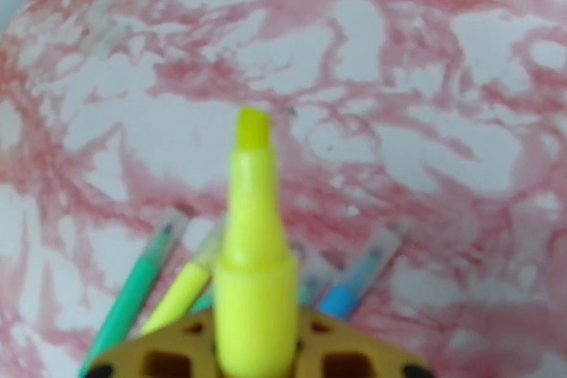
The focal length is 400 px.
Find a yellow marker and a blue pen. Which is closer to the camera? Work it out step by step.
Yellow marker: at (256, 267), depth ≈ 5.9 cm
Blue pen: at (341, 300), depth ≈ 17.4 cm
Comparison: 5.9 < 17.4
Answer: yellow marker
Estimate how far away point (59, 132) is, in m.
0.312
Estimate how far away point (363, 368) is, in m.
0.064
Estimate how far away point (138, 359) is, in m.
0.063
